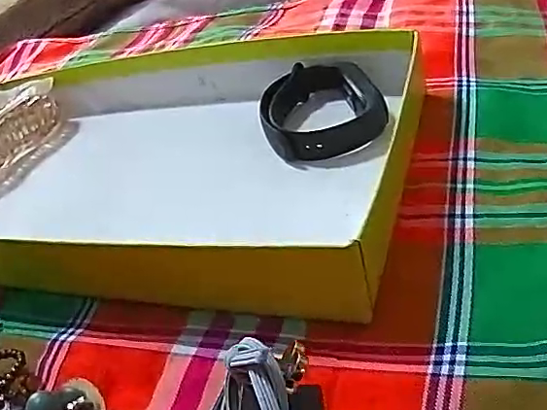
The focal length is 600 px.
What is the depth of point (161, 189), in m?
0.269
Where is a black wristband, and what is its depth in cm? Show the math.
Location: (290, 90)
Edges: (262, 122), (382, 95)
Size in the image = √((382 − 262)² + (122 − 95)²) = 123 px
Real size ≈ 5.6 cm
Distance from the camera = focal length × real size / size in the image = 600 × 5.6 / 123 = 27.3 cm
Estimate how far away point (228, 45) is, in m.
0.301
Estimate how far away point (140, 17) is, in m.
0.597
